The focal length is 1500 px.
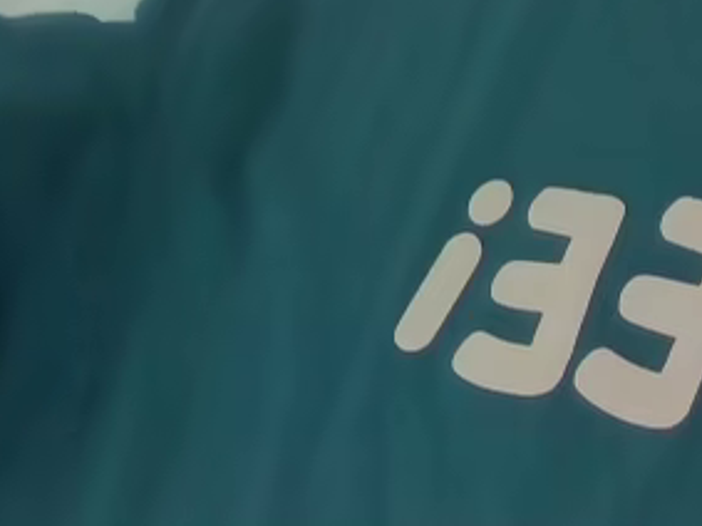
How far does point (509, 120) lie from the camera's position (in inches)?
16.33

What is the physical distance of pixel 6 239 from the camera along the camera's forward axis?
1.741 ft

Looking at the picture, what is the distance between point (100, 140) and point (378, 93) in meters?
0.129

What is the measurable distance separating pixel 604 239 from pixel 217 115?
0.567ft

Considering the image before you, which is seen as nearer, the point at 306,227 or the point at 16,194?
the point at 306,227

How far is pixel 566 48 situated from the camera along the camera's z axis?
41.1cm

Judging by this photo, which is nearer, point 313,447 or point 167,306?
point 313,447

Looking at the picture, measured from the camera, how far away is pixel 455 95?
43.5 cm

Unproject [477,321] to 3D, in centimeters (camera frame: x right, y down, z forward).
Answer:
(3.2, 1.5, 39.1)

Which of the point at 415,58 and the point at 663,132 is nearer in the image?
the point at 663,132

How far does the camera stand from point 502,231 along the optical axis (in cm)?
39.8

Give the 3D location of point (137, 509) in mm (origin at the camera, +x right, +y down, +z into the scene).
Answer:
(-63, 73, 449)

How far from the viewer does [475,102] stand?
0.428 metres

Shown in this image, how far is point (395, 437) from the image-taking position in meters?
0.393

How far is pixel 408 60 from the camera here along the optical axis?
0.457 m

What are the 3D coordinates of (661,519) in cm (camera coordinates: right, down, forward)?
(6.5, 5.4, 33.0)

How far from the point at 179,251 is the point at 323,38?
0.279ft

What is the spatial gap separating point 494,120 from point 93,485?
16.8 centimetres

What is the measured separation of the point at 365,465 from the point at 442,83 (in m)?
0.117

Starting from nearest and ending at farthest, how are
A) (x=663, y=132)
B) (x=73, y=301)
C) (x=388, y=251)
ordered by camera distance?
(x=663, y=132) → (x=388, y=251) → (x=73, y=301)

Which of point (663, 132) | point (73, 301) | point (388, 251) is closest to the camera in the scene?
point (663, 132)

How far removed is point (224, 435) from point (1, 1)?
0.334m

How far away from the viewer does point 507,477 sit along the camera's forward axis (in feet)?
1.189
